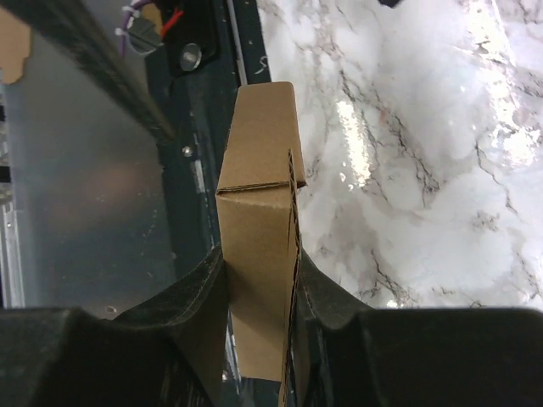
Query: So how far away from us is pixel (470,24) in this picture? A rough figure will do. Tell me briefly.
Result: Depth: 230 mm.
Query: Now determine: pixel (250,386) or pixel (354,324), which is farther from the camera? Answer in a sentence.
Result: The more distant is pixel (250,386).
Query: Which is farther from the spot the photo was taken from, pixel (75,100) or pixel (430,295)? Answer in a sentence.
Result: That would be pixel (75,100).
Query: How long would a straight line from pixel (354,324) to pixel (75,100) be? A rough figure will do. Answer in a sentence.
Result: I get 569 mm.
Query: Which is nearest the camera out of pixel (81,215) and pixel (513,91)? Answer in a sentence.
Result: Pixel (513,91) is nearer the lens.
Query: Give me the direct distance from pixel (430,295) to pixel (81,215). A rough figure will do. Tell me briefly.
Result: Roughly 460 mm.
